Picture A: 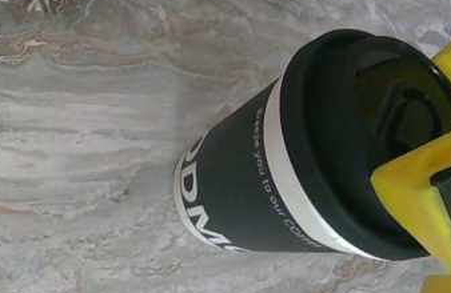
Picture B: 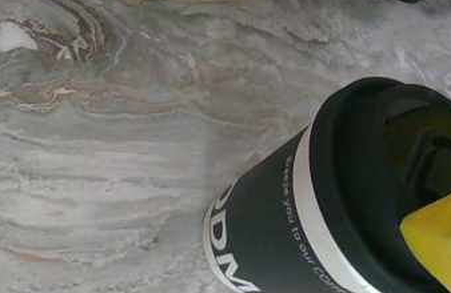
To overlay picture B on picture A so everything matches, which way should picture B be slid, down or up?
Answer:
Up
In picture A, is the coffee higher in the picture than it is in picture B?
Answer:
Yes
